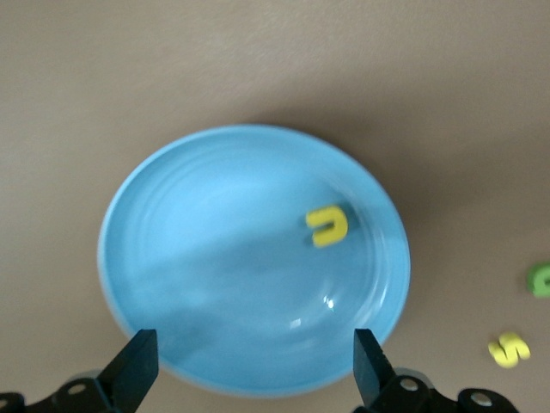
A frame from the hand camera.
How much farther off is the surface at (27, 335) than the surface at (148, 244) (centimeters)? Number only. 4.5
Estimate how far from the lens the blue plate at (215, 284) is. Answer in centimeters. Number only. 23.8
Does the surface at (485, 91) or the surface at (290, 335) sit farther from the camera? surface at (290, 335)
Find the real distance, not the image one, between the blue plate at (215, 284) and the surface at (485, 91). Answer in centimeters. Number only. 21.0
